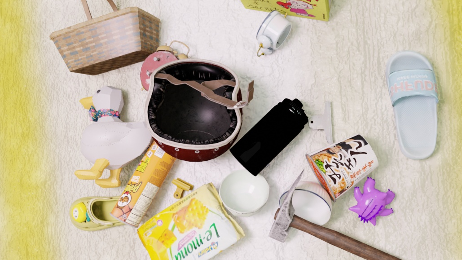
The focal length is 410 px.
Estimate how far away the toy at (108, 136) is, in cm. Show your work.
Edge pixels: (110, 86), (110, 188)
Physical size across the line of sight ~ 25.6 cm
Apparent size = 188 - 86 = 102 px
Distance = focal length * physical size / apparent size = 410 * 25.6 / 102 = 102.9 cm
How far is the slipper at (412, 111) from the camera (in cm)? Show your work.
Edge pixels: (405, 51), (426, 158)
Physical size across the line of sight ~ 23.8 cm
Apparent size = sqrt((426 - 405)**2 + (158 - 51)**2) = 109 px
Distance = focal length * physical size / apparent size = 410 * 23.8 / 109 = 89.5 cm
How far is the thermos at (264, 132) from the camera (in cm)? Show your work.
Edge pixels: (241, 164), (302, 103)
Physical size across the line of sight ~ 19.8 cm
Apparent size = sqrt((302 - 241)**2 + (164 - 103)**2) = 86 px
Distance = focal length * physical size / apparent size = 410 * 19.8 / 86 = 94.4 cm
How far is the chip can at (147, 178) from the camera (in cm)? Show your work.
Edge pixels: (163, 151), (122, 222)
Physical size across the line of sight ~ 20.3 cm
Apparent size = sqrt((163 - 122)**2 + (222 - 151)**2) = 82 px
Distance = focal length * physical size / apparent size = 410 * 20.3 / 82 = 101.5 cm
